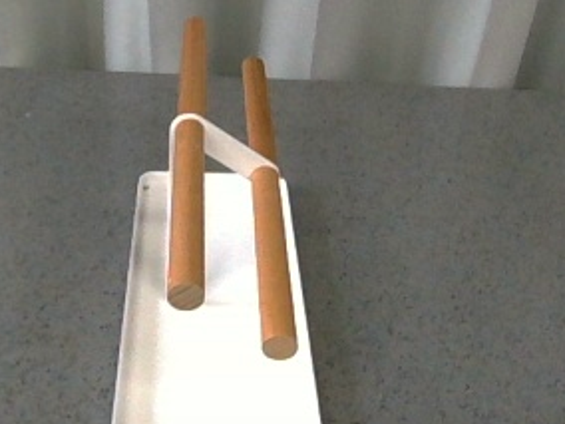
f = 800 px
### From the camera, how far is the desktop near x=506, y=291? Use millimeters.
About 526 mm.

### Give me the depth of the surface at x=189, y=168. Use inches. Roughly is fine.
About 14 in.

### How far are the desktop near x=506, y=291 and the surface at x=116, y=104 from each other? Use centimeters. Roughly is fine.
About 35 cm.

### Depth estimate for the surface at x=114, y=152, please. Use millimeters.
About 610 mm.

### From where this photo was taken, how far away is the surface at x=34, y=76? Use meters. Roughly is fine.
About 0.70 m.

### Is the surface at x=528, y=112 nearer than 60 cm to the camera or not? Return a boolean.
False

